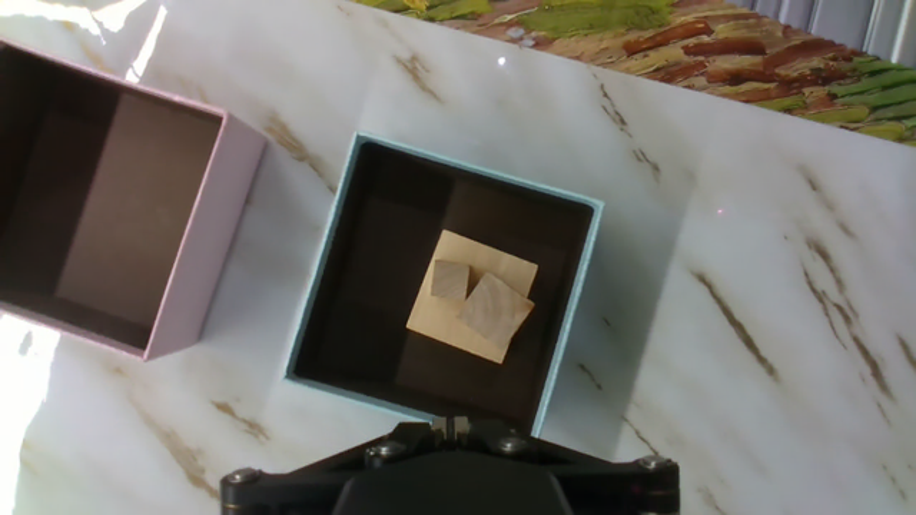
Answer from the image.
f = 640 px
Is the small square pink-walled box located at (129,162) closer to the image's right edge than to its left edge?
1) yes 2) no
2
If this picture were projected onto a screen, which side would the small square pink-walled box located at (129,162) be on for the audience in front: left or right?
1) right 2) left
2
